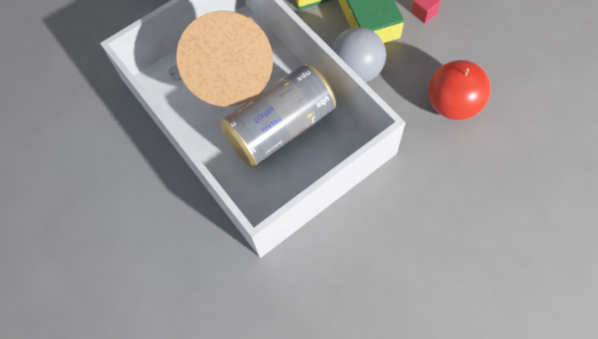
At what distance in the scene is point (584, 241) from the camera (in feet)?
1.93

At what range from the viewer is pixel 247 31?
1.913 feet

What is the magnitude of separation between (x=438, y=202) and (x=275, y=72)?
0.26m

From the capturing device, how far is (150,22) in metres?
0.65

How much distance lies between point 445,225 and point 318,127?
0.612ft

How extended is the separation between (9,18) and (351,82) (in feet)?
1.61

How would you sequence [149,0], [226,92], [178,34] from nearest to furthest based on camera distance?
[226,92], [178,34], [149,0]

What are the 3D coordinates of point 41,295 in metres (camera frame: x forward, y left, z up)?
(0.588, 0.279, -0.136)

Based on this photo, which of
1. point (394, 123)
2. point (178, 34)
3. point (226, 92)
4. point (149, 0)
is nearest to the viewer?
point (394, 123)

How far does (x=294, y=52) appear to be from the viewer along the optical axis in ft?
2.29

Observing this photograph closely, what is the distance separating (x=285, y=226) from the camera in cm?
57.1

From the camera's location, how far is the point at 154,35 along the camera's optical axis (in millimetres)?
668

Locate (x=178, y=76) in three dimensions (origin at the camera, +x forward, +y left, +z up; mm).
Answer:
(690, 153, 118)

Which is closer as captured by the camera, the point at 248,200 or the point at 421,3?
the point at 248,200

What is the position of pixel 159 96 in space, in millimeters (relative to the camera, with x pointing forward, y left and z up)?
(683, 175, 92)

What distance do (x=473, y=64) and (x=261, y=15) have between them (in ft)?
0.92

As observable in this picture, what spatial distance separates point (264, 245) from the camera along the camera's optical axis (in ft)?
1.88

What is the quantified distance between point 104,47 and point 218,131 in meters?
0.16

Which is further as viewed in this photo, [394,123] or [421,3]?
[421,3]

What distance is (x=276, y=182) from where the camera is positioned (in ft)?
2.06

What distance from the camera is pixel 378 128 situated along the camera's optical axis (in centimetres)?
62.1

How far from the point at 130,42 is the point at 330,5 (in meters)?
0.27

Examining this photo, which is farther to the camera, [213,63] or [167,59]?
[167,59]
